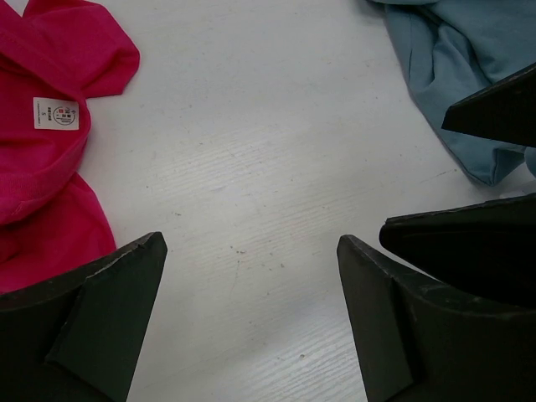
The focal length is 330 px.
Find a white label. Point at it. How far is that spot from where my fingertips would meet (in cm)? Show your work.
Where the fingertips would meet: at (249, 241), depth ≈ 14.9 cm
White label: at (53, 113), depth ≈ 26.5 cm
Forward = object depth − fingertip depth = 26.5 − 14.9 = 11.6 cm
Right of the fingertips ≈ -16.5 cm
Down from the fingertips ≈ -9.1 cm
Total distance = √(forward² + right² + down²) = √(11.6² + (-16.5)² + (-9.1)²) = 22.1 cm
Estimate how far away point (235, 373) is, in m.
0.23
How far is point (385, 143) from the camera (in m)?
0.30
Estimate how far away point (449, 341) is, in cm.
6.0
